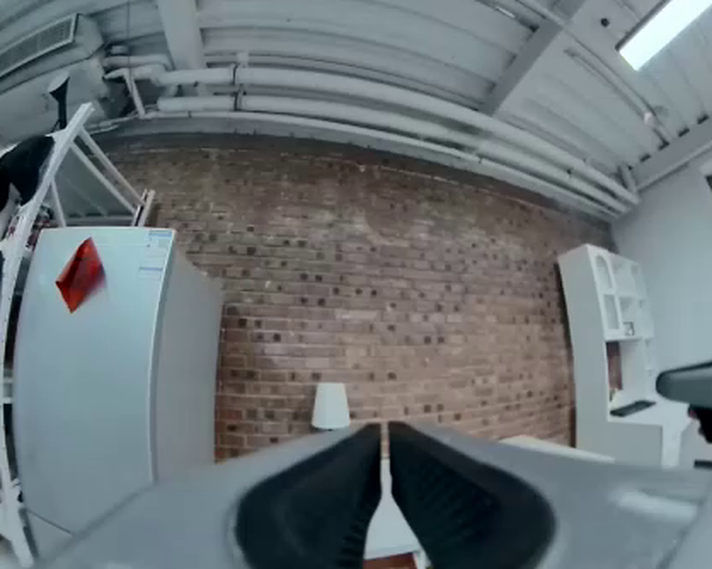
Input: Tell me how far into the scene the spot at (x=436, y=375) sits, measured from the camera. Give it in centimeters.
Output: About 120.8 cm.
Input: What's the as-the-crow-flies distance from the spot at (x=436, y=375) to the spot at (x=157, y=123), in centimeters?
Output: 230.3 cm
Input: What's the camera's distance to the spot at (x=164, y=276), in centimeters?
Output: 55.2 cm from the camera.
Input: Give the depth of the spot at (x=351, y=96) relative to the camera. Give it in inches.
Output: The spot at (x=351, y=96) sits about 49.1 in away.
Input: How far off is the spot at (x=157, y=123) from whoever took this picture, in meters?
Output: Maybe 1.326 m.
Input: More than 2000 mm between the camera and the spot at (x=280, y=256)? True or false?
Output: False.
